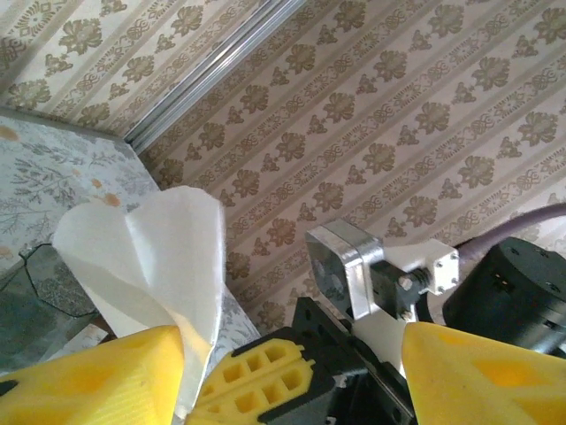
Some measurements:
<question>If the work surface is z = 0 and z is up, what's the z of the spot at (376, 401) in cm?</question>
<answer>29.8 cm</answer>
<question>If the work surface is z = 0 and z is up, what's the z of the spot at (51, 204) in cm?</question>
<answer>0.0 cm</answer>
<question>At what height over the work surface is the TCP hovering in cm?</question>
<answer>31.4 cm</answer>
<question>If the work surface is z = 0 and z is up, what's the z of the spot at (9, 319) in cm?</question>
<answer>5.3 cm</answer>
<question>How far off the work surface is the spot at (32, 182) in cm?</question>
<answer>0.0 cm</answer>
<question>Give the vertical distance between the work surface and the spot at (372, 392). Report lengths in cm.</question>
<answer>29.8 cm</answer>
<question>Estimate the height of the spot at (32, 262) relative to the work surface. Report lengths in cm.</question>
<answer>9.4 cm</answer>
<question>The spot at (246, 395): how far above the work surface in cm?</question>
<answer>25.5 cm</answer>
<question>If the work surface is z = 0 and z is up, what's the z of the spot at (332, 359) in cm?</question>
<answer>29.2 cm</answer>
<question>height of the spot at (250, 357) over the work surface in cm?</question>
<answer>25.5 cm</answer>
